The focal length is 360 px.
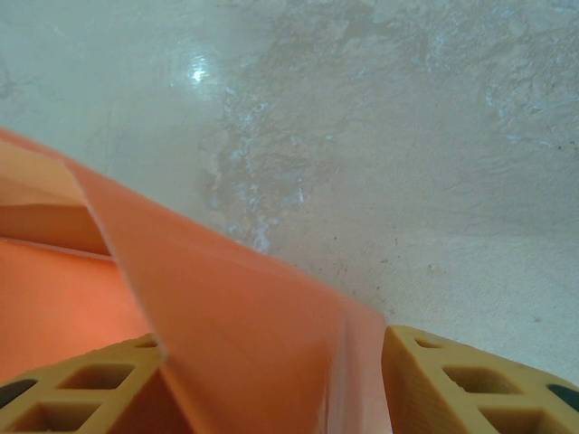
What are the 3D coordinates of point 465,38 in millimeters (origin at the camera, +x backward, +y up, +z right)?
(-236, 118, 119)

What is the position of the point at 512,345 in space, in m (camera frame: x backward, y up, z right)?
(-0.194, -0.072, 0.124)

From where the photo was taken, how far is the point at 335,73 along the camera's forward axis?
26.3 centimetres

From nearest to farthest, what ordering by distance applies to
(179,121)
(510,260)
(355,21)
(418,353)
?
(418,353) → (510,260) → (355,21) → (179,121)

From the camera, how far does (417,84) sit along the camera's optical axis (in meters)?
0.24

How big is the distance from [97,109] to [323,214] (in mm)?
250

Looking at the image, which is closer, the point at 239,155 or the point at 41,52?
the point at 239,155

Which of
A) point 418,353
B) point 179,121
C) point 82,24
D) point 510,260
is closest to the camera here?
point 418,353

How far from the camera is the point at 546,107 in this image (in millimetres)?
212

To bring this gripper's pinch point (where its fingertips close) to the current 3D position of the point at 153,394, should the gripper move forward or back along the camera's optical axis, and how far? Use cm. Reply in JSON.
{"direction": "back", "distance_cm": 2.6}

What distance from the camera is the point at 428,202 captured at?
223mm

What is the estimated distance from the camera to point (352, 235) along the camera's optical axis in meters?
0.23

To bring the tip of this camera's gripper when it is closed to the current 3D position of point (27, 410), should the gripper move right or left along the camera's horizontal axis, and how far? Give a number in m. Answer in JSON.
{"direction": "left", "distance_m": 0.042}

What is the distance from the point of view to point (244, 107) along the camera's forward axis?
0.931 ft

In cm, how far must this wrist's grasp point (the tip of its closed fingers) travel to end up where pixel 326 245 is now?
14.9

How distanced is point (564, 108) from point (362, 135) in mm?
118

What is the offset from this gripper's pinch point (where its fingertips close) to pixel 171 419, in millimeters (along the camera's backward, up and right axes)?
(17, -11, -26)

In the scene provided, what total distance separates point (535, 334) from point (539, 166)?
0.312 feet

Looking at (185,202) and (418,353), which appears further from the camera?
(185,202)

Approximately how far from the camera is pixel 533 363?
189 millimetres

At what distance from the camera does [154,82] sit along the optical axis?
0.32 m

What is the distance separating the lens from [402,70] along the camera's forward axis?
0.809 feet

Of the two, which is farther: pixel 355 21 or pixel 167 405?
pixel 355 21

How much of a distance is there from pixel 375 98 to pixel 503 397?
22.2 centimetres

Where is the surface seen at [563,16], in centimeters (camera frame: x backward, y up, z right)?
(-21.9, 12.2, 17.0)

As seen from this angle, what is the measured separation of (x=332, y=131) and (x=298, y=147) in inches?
1.07

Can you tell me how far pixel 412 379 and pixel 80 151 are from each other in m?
0.36
